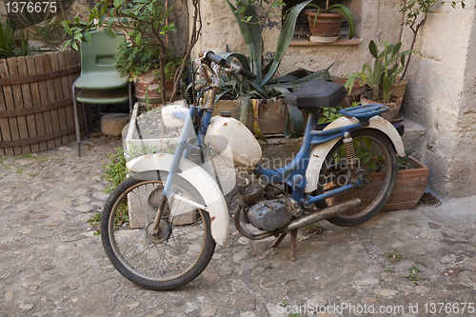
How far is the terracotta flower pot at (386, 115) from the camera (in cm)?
367.6
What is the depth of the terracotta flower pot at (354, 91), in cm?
368.9
